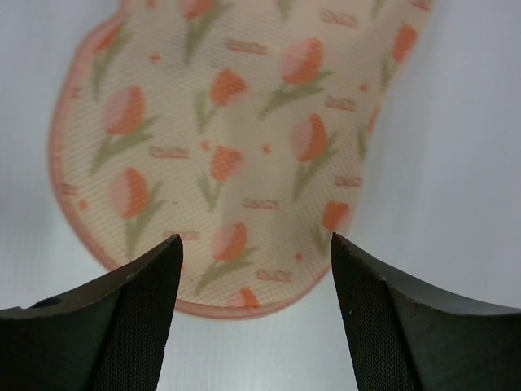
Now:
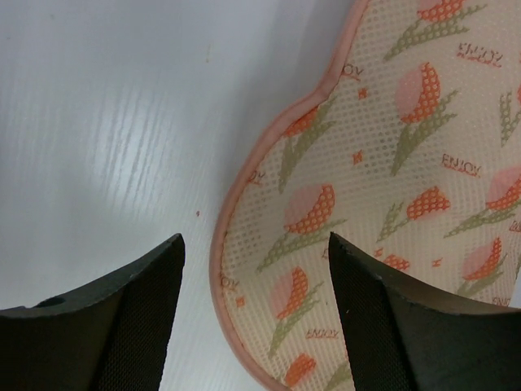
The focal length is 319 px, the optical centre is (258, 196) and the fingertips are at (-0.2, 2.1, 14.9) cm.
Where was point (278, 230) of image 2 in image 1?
[101, 134]
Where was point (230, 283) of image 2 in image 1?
[70, 188]
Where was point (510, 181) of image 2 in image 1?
[301, 54]
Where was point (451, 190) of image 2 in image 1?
[243, 70]
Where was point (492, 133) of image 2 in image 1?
[270, 13]
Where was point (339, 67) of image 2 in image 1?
out of view
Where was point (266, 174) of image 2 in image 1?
[83, 88]
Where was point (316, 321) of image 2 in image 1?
[170, 223]
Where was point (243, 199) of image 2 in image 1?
[67, 113]
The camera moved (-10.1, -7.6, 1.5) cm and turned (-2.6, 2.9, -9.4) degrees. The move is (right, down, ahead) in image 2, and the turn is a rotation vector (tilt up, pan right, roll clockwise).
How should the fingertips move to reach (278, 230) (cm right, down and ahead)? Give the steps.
Match in image 1: (101, 134)
Lens distortion: small
Corrected for the turn = (101, 134) rotated by (2.6, -2.9, 9.4) degrees = (93, 90)
Parallax in x = 93 − 278 = -185 px
Pixels from centre = 93 − 258 = -165 px
Depth = (focal length × move right − pixels from centre × move ahead) / parallax = (319 × (-10.1) − (-165) × 1.5) / (-185) = (-3221.9 − (-247.5)) / (-185) = -2974.4 / (-185) = 16.1 cm
Right of the camera = (x − centre x) × depth / focal length = (278 − 258) × 16.1 / 319 = 1.0 cm
Down from the camera = (y − centre y) × depth / focal length = (230 − 196) × 16.1 / 319 = 1.7 cm
From the fingertips = (right, down, depth) − fingertips = (1.0, 1.7, 16.1) − (-0.2, 2.1, 14.9) = (1.2, -0.4, 1.2) cm
Would closing now pinch that exact spot? maybe
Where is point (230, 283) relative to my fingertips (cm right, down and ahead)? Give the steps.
Match in image 1: (70, 188)
Lens distortion: small
Corrected for the turn = (70, 188) rotated by (2.6, -2.9, 9.4) degrees = (52, 140)
Parallax in x = 52 − 230 = -178 px
Pixels from centre = 52 − 258 = -206 px
Depth = (focal length × move right − pixels from centre × move ahead) / parallax = (319 × (-10.1) − (-206) × 1.5) / (-178) = (-3221.9 − (-309)) / (-178) = -2912.9 / (-178) = 16.4 cm
Right of the camera = (x − centre x) × depth / focal length = (230 − 258) × 16.4 / 319 = -1.4 cm
Down from the camera = (y − centre y) × depth / focal length = (283 − 196) × 16.4 / 319 = 4.5 cm
From the fingertips = (right, down, depth) − fingertips = (-1.4, 4.5, 16.4) − (-0.2, 2.1, 14.9) = (-1.2, 2.4, 1.5) cm
Would closing now pinch that exact spot? no
